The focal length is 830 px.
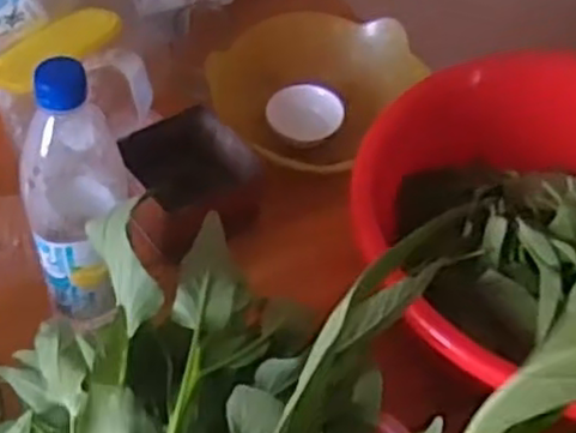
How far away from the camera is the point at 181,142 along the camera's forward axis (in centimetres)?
70.4

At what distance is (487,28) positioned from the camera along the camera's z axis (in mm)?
1357

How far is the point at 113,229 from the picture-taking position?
48.1cm

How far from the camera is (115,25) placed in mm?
711

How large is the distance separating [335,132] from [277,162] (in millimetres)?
66

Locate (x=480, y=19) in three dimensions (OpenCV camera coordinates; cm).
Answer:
(26.4, -28.2, 135.0)

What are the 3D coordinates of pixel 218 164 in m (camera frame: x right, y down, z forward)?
(-0.062, -0.042, 0.708)

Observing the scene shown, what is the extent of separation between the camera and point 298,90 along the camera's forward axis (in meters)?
0.751

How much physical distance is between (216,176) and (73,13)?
18.6 centimetres

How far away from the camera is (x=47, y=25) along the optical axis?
0.707 metres

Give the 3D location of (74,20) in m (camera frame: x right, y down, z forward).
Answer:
(-0.185, -0.166, 0.708)

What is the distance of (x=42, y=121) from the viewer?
18.76 inches

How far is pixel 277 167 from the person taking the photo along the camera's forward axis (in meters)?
0.707

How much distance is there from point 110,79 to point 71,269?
0.550 ft

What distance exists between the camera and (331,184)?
0.709m
